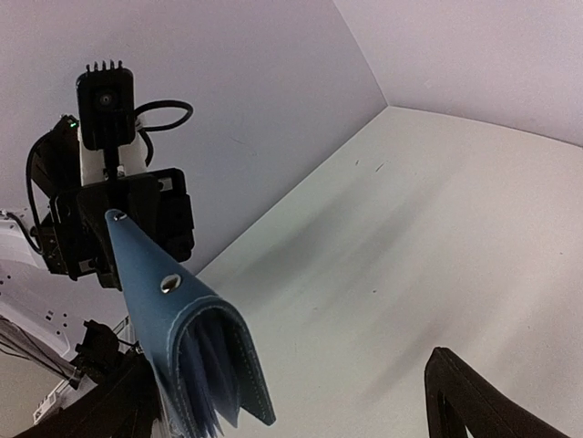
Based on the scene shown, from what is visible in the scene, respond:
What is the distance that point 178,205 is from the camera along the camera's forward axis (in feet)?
0.755

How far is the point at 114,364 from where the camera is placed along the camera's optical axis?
0.424m

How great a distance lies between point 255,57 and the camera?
1.853 feet

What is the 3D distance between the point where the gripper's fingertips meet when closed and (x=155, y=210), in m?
0.128

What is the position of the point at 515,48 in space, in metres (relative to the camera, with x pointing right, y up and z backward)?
(0.346, 0.256, -0.333)

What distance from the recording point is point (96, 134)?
170 mm

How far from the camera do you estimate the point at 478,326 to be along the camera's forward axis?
27.8 centimetres

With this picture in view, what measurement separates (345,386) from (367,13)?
2.167 feet

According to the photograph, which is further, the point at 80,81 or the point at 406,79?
the point at 406,79

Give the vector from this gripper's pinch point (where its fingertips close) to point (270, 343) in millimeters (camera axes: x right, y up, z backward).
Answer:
(-21, -125, -331)

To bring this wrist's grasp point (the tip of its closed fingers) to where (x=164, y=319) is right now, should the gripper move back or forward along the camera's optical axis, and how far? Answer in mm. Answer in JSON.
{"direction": "back", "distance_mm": 19}

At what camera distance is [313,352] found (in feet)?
1.234

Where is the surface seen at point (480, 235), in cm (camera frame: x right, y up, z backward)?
(25.0, -2.1, -34.8)

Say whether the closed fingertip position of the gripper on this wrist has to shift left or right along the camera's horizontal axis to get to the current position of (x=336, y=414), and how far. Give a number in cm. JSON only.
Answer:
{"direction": "right", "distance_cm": 5.8}

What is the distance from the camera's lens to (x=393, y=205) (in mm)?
474

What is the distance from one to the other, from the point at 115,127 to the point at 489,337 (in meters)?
0.379

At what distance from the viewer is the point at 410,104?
0.663 m

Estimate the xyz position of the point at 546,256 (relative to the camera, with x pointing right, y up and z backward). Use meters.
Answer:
(0.301, -0.043, -0.273)

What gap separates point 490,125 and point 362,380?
0.472 meters

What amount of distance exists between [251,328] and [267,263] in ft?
0.423

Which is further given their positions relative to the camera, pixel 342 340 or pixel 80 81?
pixel 342 340

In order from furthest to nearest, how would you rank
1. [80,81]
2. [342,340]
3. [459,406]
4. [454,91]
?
[454,91] → [342,340] → [80,81] → [459,406]

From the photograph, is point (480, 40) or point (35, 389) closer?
point (480, 40)

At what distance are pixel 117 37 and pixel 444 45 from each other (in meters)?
0.581

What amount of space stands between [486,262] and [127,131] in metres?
0.386

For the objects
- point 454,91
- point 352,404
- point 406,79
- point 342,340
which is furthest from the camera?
point 406,79

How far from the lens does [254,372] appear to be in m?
0.084
